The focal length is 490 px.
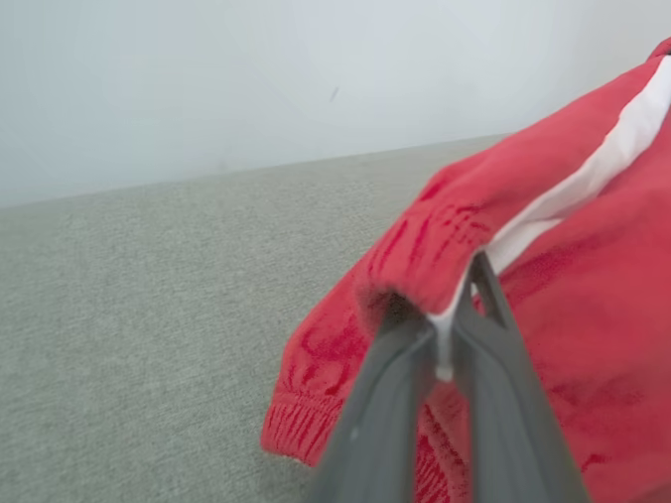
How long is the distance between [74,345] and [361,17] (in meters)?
0.418

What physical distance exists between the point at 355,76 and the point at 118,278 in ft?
1.181

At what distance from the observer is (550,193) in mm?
116

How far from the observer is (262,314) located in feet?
0.814

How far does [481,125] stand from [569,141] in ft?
1.755

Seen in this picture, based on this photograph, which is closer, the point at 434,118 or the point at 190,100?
the point at 190,100

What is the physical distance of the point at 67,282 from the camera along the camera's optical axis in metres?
0.273

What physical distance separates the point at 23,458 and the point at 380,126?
1.567ft

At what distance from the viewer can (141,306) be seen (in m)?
0.255

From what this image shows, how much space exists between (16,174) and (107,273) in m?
0.269

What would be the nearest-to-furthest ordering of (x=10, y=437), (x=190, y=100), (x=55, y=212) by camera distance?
(x=10, y=437), (x=55, y=212), (x=190, y=100)

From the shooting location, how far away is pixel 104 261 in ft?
0.945

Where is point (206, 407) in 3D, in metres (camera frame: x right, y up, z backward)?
(-0.049, -0.062, -0.206)

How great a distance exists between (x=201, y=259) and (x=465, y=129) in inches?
17.62

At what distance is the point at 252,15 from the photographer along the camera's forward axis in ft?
1.548

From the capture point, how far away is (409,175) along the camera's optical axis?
15.38 inches

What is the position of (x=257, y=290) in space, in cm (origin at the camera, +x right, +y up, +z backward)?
(-3.8, -2.0, -26.4)

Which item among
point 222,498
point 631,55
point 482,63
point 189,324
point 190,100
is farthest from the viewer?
point 631,55

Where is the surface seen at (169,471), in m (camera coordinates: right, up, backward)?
(-0.057, -0.078, -0.185)

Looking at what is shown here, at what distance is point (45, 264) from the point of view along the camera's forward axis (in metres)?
0.286

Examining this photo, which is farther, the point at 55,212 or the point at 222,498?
the point at 55,212

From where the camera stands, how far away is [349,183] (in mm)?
379

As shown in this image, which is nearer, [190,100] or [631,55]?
[190,100]
